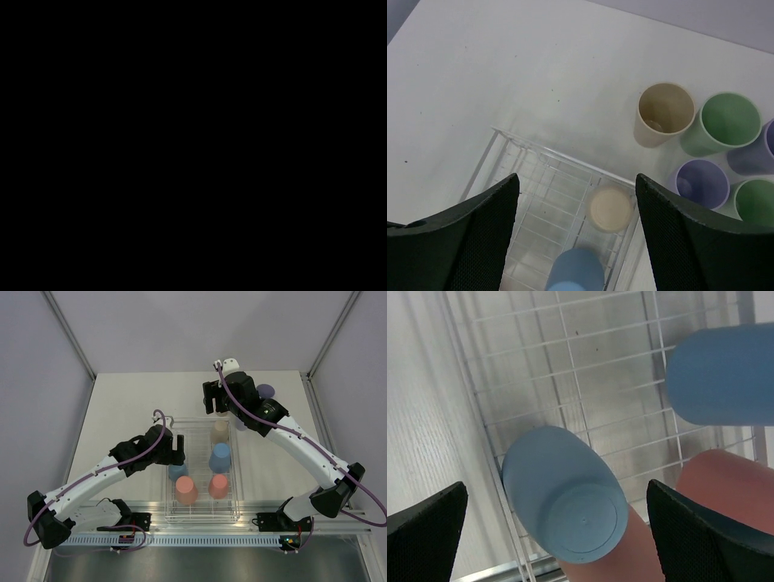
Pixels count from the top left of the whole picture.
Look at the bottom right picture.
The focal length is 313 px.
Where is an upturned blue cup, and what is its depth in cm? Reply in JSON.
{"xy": [565, 494], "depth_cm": 16.5}
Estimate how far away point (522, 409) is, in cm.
29.7
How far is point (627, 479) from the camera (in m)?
0.334
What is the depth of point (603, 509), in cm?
17.0
